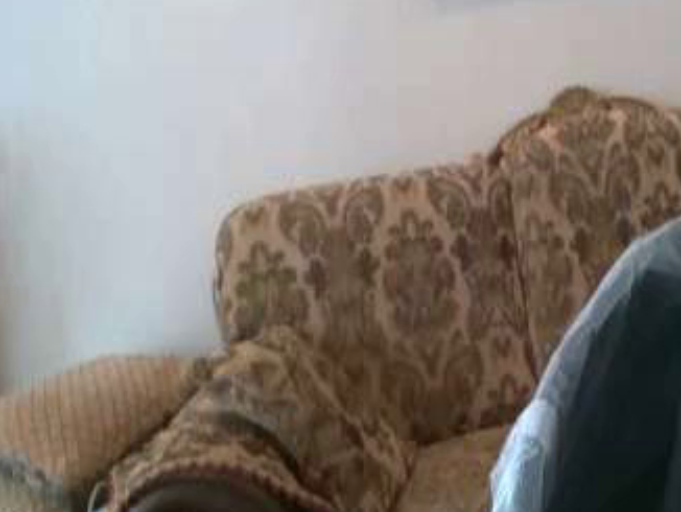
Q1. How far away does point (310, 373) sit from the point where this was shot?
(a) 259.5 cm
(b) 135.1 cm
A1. b

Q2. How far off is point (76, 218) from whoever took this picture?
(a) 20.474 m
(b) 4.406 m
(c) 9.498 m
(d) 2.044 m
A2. d

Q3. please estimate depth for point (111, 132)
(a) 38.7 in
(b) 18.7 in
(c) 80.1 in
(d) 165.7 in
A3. c

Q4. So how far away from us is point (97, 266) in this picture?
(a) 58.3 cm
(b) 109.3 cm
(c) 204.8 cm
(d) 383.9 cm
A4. c

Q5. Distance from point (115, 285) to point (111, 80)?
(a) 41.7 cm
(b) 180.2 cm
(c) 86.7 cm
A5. a

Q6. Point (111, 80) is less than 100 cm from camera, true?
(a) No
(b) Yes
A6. a

